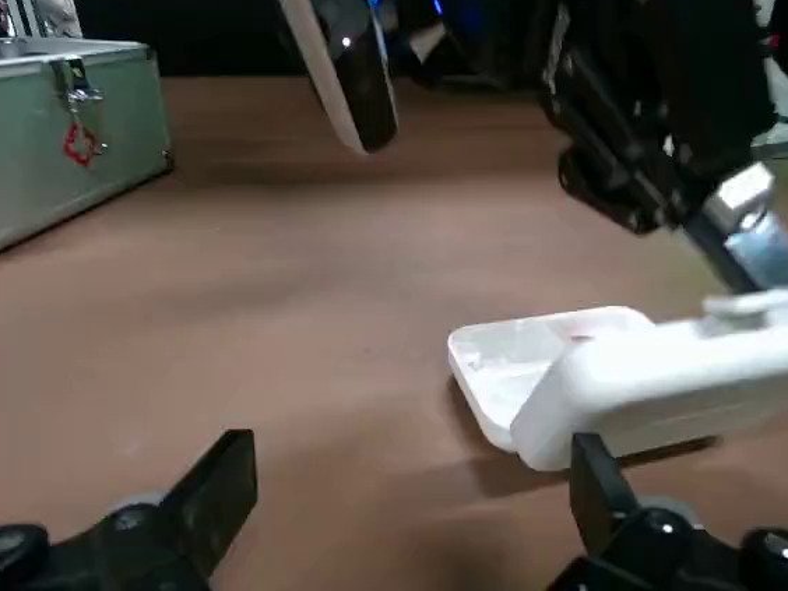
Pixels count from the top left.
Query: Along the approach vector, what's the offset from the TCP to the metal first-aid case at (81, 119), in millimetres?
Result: 282mm.
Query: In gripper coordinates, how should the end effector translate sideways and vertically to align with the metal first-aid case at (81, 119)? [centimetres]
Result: Move 28.4cm left and 12.9cm up.
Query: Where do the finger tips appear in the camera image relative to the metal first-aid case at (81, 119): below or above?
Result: The finger tips appear below the metal first-aid case at (81, 119) in the camera image.
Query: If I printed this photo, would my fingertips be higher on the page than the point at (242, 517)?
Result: Yes.
